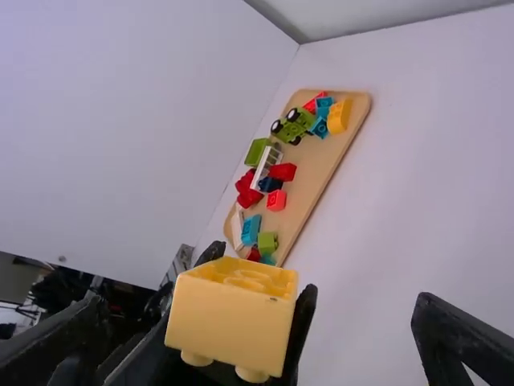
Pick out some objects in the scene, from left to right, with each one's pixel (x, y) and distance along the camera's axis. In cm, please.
1. red toy block: [242, 184], 70.9 cm
2. red toy block: [246, 199], 67.8 cm
3. blue toy block: [250, 229], 63.1 cm
4. red toy block: [254, 256], 58.4 cm
5. green toy block: [258, 145], 69.1 cm
6. green toy block: [267, 241], 56.6 cm
7. blue toy block: [267, 184], 62.4 cm
8. blue toy block: [267, 259], 56.3 cm
9. red toy block: [276, 200], 59.1 cm
10. red toy block: [285, 172], 60.6 cm
11. green toy car: [297, 123], 59.5 cm
12. red toy block: [310, 106], 62.5 cm
13. wooden tray: [316, 159], 56.5 cm
14. blue toy block: [319, 129], 56.7 cm
15. blue toy block: [323, 104], 58.1 cm

